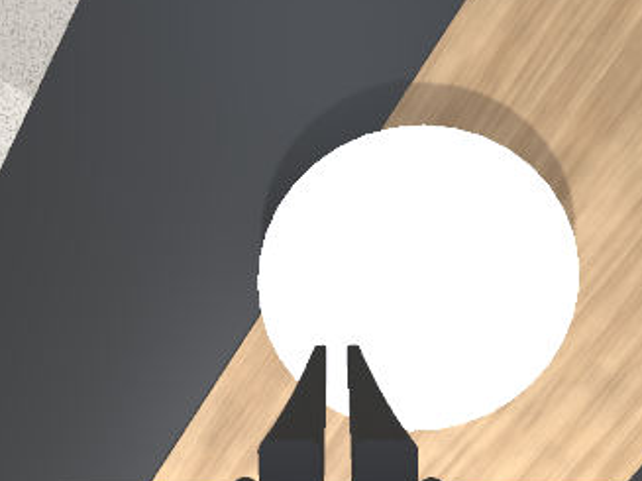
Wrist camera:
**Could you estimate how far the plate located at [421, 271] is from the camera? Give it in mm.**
About 276 millimetres.

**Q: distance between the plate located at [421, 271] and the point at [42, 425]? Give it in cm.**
About 28.2 centimetres.

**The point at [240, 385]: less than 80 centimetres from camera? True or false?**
True.

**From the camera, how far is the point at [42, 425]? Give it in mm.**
About 319 millimetres.

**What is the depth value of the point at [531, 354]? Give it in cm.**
About 27.5 centimetres.

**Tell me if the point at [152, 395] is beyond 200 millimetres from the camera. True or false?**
True.

